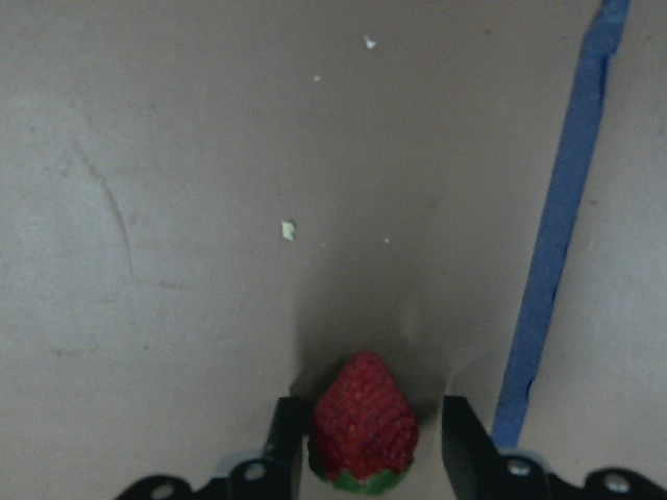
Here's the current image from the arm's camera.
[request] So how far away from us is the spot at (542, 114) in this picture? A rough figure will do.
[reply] Its depth is about 5 inches.
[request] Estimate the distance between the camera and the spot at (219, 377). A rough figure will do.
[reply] The camera is 6 inches from the spot at (219, 377).
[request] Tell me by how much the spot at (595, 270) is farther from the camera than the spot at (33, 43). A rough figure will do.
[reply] Estimated 1 inch.
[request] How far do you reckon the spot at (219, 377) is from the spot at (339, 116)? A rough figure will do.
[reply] Best guess: 3 inches.
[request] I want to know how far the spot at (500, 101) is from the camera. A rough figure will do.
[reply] About 5 inches.
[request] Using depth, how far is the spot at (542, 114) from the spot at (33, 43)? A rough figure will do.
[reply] 5 inches
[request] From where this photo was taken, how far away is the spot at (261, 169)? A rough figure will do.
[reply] 5 inches or so.
